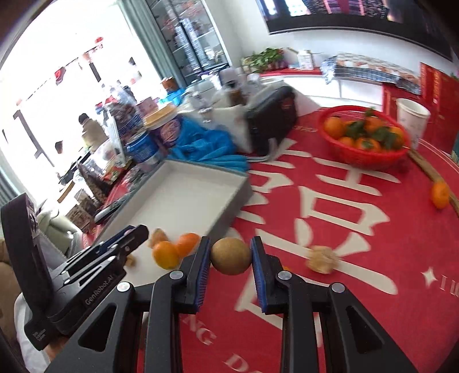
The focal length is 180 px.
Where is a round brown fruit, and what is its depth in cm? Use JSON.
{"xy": [231, 256], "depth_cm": 10.5}
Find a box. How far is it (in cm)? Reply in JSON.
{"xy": [183, 197], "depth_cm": 30.0}
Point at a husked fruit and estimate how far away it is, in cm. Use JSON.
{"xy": [321, 258], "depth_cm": 14.2}
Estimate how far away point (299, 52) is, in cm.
111.8
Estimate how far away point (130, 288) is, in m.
0.064
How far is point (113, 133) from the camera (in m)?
0.373
